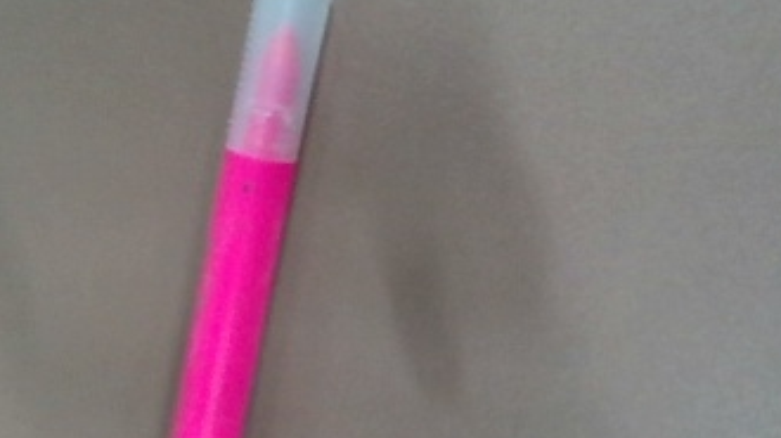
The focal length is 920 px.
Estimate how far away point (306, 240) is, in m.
0.199
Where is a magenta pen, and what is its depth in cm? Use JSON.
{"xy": [235, 292], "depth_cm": 19.4}
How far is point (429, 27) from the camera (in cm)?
18.8
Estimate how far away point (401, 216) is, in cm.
19.5
